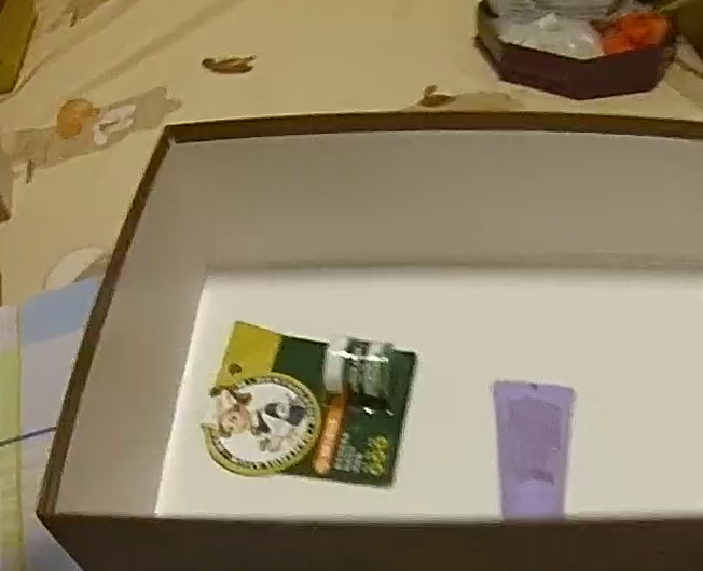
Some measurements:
Pick the nearer of the small jar @ 359,371 and the foil bag @ 579,23. The small jar.
Can you tell if the purple tube @ 536,445 is closer to the camera than the point at 112,162? Yes.
the depth at the point at 306,256? 501 millimeters.
Is the camera closer to the point at 626,460 than to the point at 542,53? Yes.
Is the distance from the camera to the point at 19,317 greater than the distance to the point at 102,110? No.
How far from the camera would you say the point at 254,286 is? 505 millimeters.
Checking: how far is the foil bag @ 579,23 from the small jar @ 359,371? 918 millimeters.
